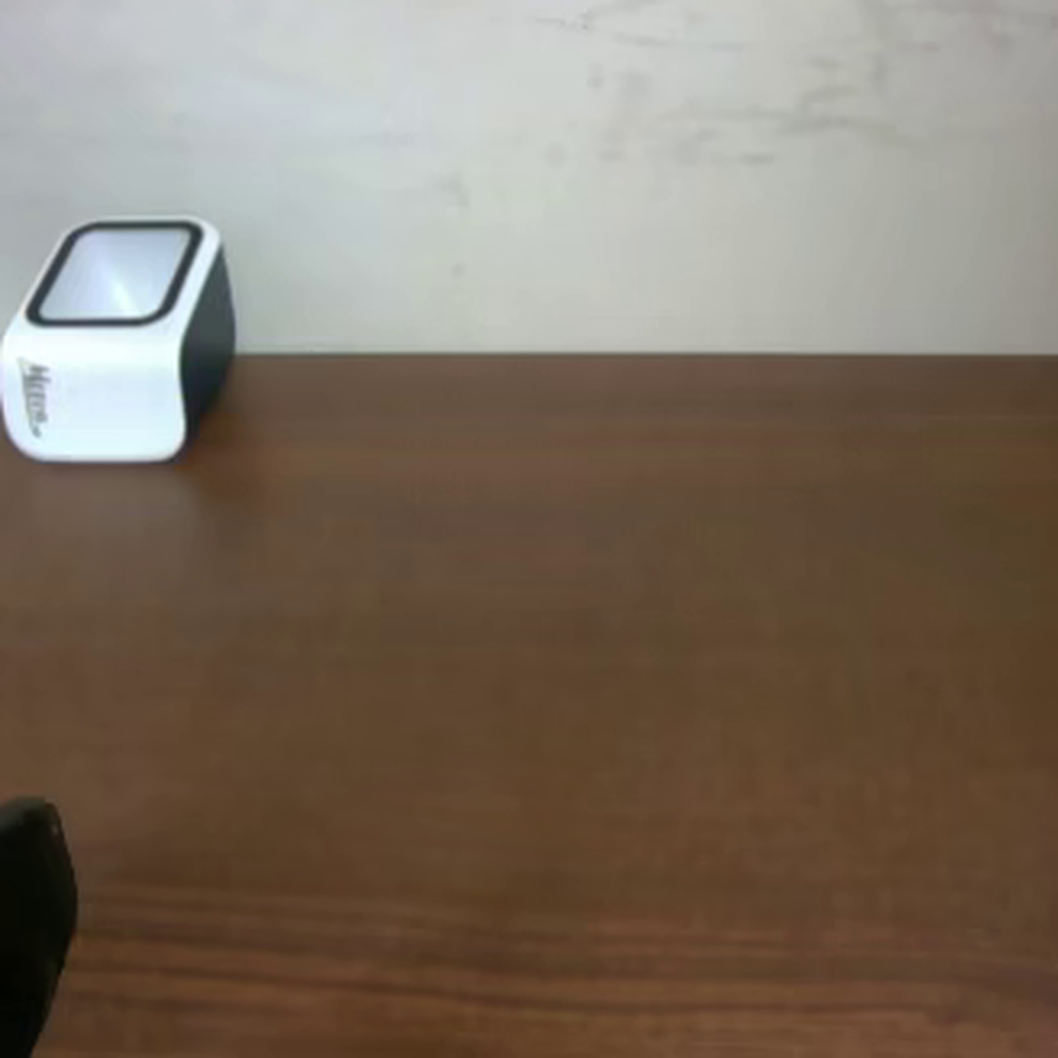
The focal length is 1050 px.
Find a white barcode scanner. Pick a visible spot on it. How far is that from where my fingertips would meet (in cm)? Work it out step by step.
Where the fingertips would meet: at (575, 857), depth: about 9.5 cm
White barcode scanner: at (117, 346), depth: about 49.4 cm
Forward = object depth - fingertip depth = 49.4 - 9.5 = 39.9 cm
Right of the fingertips: about -21.7 cm
Down from the fingertips: about -9.5 cm
Straight-line distance = sqrt(forward^2 + right^2 + down^2) = sqrt(39.9^2 + (-21.7)^2 + (-9.5)^2) = 46.4 cm
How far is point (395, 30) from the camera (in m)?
0.547
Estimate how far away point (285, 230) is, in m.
0.603
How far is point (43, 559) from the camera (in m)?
0.443
